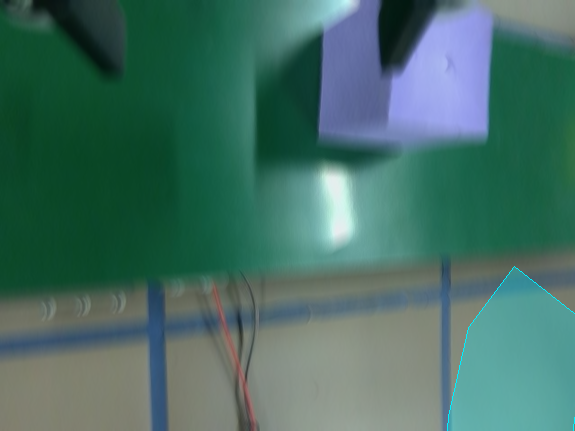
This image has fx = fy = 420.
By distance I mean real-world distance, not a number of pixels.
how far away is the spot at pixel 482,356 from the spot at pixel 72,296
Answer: 33.4 cm
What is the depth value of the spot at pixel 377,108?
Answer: 18.3 cm
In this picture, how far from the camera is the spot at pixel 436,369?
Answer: 34.7 cm
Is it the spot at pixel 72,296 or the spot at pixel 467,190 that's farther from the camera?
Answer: the spot at pixel 467,190
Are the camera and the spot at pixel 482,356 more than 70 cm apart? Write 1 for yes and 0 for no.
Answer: 0
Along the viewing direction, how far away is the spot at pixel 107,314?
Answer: 24.3 cm
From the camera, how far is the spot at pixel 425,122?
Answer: 18.5 cm
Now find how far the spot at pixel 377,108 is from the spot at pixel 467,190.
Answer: 12.1 cm
